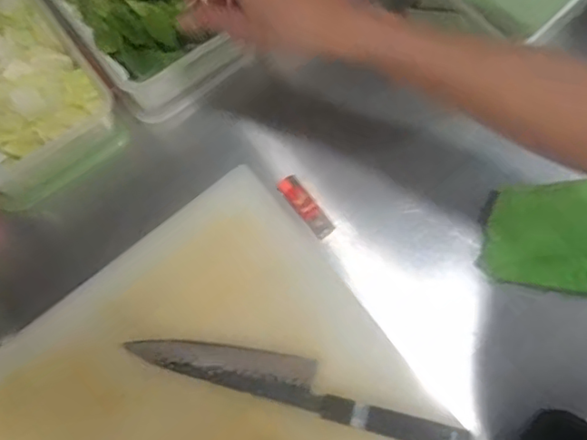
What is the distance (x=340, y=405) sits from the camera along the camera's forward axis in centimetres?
58.7

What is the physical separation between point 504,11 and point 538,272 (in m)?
0.26

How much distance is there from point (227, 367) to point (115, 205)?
0.28 m

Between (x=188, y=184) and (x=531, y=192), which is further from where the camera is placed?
(x=188, y=184)

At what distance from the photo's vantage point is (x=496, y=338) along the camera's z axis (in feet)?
2.07

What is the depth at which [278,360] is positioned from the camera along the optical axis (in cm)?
60.2

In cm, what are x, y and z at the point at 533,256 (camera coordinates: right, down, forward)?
(24.2, 3.6, 61.7)

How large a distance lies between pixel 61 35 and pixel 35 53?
43mm

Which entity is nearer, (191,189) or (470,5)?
(470,5)

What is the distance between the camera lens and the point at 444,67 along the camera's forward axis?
1.398 feet

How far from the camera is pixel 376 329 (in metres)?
0.63

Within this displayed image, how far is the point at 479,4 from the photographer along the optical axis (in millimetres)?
569

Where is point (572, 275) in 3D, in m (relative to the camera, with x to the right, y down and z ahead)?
(0.281, 0.055, 0.615)

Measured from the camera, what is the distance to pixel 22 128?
664 millimetres

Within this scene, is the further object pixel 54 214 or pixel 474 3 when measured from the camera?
pixel 54 214

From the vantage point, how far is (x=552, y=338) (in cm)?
62.6

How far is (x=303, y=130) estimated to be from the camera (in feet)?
2.47

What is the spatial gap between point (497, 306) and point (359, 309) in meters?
0.14

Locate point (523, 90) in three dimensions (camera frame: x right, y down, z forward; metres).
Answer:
(0.153, -0.086, 0.404)

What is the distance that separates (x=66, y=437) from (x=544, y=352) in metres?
0.49

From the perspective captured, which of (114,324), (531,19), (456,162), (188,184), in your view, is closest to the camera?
(531,19)

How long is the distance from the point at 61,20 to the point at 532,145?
19.86 inches

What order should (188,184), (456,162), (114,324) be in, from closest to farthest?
(114,324) → (456,162) → (188,184)
